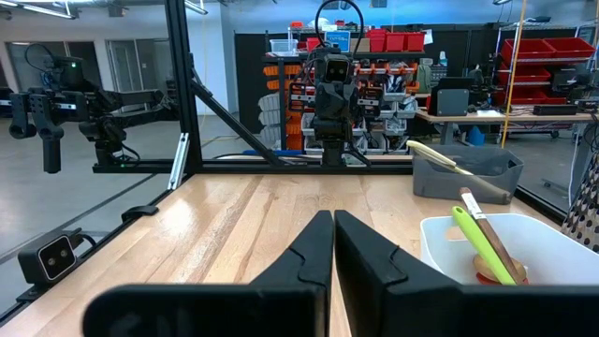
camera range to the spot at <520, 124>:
2119 millimeters
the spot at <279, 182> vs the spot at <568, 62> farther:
The spot at <568, 62>
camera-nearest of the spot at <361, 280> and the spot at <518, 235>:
The spot at <361, 280>
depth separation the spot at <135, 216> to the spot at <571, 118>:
1506 millimeters
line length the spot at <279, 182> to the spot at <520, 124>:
2152 millimeters
